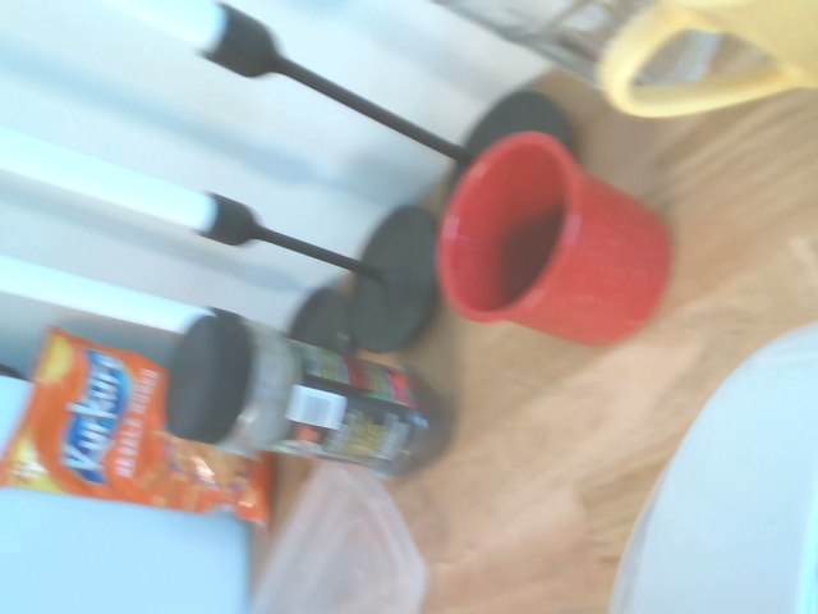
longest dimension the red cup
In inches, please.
4.1 inches

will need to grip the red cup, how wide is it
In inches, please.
2.9 inches

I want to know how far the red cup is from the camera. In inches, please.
12.5 inches

